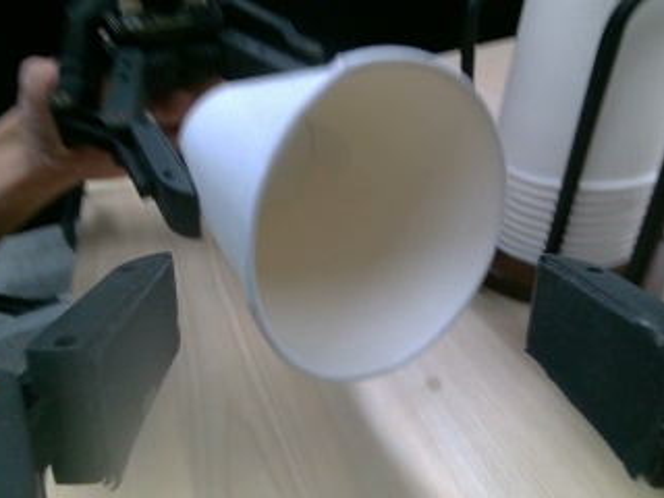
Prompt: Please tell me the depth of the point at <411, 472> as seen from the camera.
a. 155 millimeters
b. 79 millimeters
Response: a

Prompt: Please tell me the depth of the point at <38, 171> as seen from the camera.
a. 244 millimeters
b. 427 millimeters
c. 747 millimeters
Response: a

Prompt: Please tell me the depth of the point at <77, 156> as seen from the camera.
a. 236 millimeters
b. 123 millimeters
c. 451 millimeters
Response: a

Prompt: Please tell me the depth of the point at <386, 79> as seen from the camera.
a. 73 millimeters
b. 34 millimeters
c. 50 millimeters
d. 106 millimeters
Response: d

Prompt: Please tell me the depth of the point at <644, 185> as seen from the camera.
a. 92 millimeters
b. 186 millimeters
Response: b

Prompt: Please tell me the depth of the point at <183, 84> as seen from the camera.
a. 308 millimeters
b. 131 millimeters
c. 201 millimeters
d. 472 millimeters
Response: c

